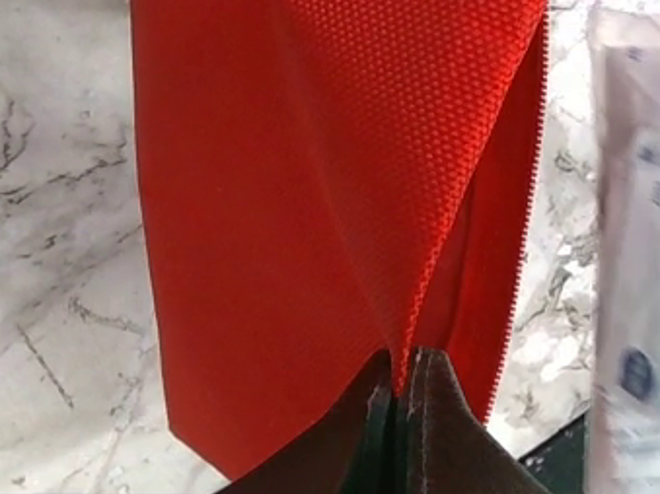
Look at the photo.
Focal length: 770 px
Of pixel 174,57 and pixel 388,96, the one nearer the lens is pixel 388,96.
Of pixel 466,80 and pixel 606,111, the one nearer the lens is pixel 466,80.
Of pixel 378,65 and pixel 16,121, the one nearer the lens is pixel 378,65.
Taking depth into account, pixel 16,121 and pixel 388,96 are 162 mm apart.
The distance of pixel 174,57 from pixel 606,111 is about 88 mm.
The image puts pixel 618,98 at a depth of 128 mm.
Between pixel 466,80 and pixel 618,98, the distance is 38 mm.
